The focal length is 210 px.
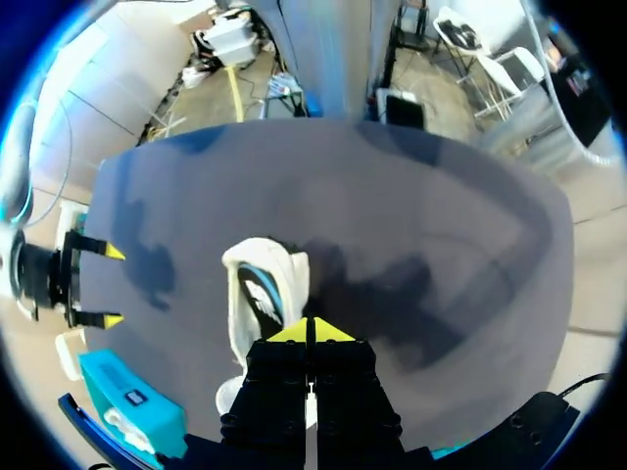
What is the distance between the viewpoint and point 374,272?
0.934 feet

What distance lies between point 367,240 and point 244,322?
201 millimetres

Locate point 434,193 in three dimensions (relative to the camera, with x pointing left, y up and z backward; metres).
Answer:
(-0.198, 0.075, -0.288)

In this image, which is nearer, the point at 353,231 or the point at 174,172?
the point at 353,231

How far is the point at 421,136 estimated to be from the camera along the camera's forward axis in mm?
303

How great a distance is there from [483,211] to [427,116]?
127.1 cm

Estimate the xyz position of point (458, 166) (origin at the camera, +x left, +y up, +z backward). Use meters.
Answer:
(-0.263, 0.130, -0.286)

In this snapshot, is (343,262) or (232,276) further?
(343,262)

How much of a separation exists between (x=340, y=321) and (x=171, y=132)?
206.2 centimetres

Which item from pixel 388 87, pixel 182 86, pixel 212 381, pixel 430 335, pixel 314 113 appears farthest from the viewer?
pixel 182 86

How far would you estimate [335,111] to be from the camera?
0.633 meters

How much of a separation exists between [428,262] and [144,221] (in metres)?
0.573

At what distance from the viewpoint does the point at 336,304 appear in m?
0.285

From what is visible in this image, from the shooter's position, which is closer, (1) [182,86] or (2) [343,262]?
(2) [343,262]

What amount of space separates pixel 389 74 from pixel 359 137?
3.129ft

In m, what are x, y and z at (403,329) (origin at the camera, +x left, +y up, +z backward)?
(-0.135, -0.133, -0.266)

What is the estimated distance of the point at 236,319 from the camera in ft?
0.707

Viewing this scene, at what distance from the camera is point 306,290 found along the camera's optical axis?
282 millimetres

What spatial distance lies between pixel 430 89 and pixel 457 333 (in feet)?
5.801

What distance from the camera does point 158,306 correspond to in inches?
12.80

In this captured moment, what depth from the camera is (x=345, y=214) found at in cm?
30.3

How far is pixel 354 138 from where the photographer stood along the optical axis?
319mm

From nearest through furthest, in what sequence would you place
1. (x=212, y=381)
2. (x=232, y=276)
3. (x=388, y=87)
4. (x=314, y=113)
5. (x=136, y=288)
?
(x=232, y=276), (x=212, y=381), (x=136, y=288), (x=314, y=113), (x=388, y=87)
